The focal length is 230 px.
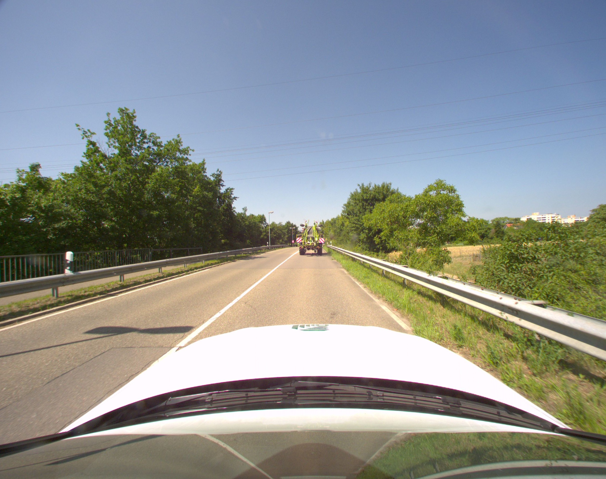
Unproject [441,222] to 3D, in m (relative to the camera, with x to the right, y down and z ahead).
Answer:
(7.58, -0.89, 12.78)

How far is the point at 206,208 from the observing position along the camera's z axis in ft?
78.4

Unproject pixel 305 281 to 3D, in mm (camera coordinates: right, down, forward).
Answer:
(-77, 1571, 8432)

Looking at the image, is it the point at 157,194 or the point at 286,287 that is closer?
the point at 286,287

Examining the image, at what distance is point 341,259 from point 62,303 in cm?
1252

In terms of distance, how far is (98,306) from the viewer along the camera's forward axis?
5377 mm

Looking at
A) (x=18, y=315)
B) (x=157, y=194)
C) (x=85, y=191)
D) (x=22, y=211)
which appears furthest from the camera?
(x=157, y=194)

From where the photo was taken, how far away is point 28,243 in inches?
385

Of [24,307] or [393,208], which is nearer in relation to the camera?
[24,307]

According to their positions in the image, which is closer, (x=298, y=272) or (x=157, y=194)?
(x=298, y=272)

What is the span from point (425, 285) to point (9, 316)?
8.31 metres

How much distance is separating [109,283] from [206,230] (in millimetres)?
19029

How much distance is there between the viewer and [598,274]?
4.23 m

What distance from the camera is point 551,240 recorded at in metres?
5.75

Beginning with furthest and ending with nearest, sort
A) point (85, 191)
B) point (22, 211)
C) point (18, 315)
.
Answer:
point (85, 191) > point (22, 211) > point (18, 315)

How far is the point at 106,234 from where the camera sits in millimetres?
13756

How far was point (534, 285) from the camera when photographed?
15.5 ft

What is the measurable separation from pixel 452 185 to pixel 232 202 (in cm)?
2594

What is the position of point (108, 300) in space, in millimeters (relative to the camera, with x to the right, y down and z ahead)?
(-5166, 1600, 5903)

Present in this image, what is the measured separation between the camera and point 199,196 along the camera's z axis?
2117cm

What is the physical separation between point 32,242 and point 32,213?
165cm

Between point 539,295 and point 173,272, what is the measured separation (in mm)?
12219

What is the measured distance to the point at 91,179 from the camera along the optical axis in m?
12.5
